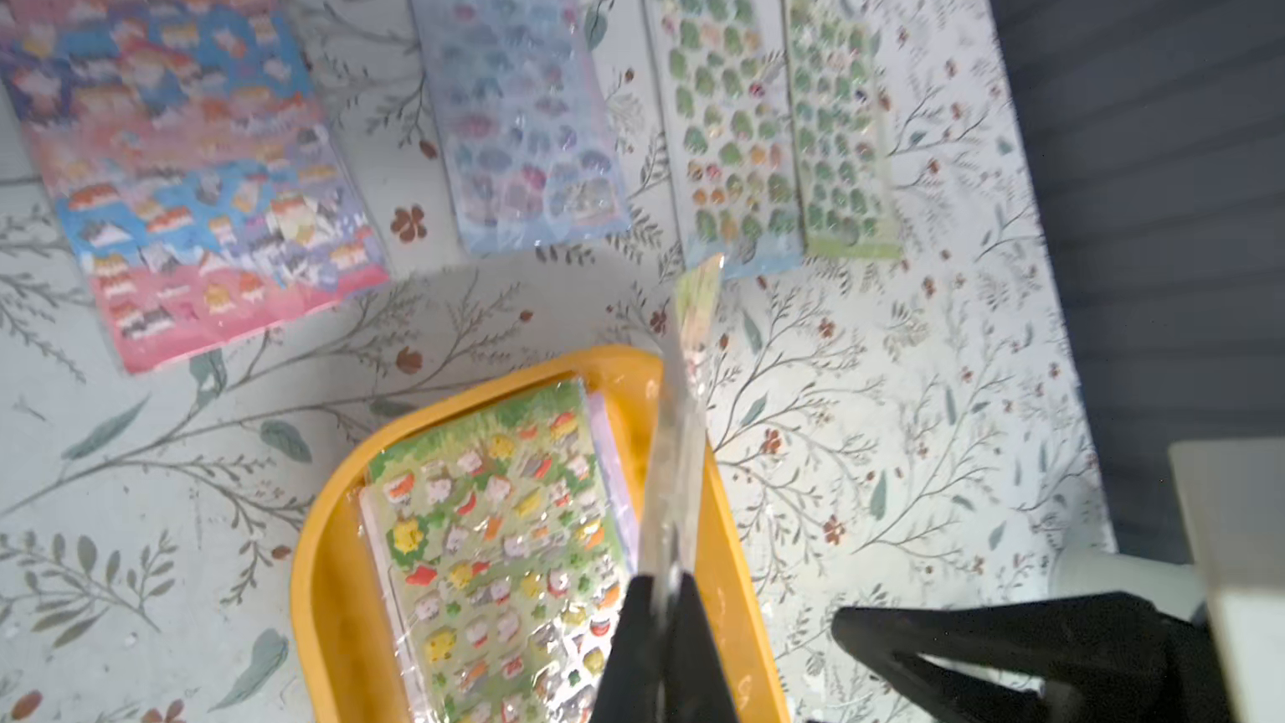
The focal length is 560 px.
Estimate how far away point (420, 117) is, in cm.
27.6
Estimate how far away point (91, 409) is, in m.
0.201
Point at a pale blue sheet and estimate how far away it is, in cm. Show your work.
Pixel: (505, 61)
Edge pixels: (423, 67), (583, 33)
Span in pixels = √((583 − 423)² + (67 − 33)²) = 164 px
Physical span ≈ 9.3 cm
Distance from the camera = focal length × physical span / span in pixels = 560 × 9.3 / 164 = 31.8 cm
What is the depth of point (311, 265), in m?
0.242
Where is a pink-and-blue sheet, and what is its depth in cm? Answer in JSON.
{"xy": [141, 69], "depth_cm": 22.2}
